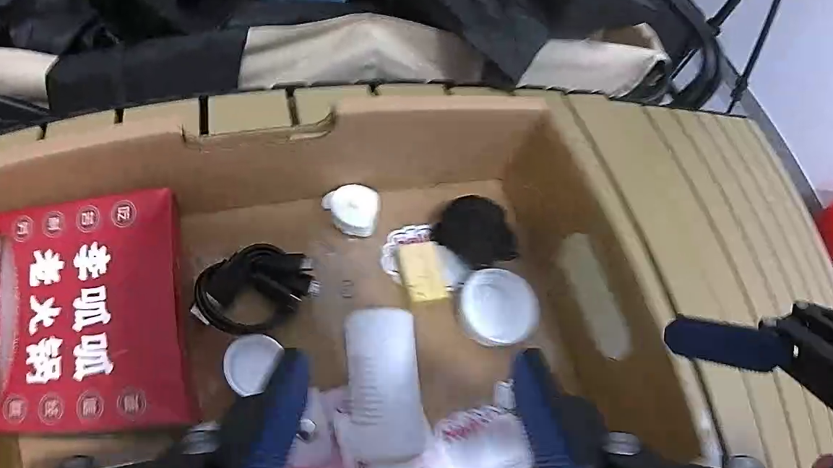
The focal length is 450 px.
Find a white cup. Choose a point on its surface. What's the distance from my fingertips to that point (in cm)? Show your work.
Where the fingertips would meet: at (406, 360), depth ≈ 13.1 cm
White cup: at (499, 308), depth ≈ 22.7 cm
Ahead = object depth − fingertip depth = 22.7 − 13.1 = 9.6 cm
Right of the fingertips ≈ 4.8 cm
Down from the fingertips ≈ -0.2 cm
Distance = √(ahead² + right² + down²) = √(9.6² + 4.8² + (-0.2)²) = 10.7 cm
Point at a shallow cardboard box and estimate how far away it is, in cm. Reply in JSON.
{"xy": [434, 131], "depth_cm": 22.3}
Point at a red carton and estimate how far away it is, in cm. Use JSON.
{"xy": [87, 311], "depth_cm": 14.5}
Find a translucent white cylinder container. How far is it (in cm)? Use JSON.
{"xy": [380, 383], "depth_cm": 18.1}
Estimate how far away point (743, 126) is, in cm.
50.1
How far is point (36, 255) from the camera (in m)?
0.15
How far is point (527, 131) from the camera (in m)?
0.25
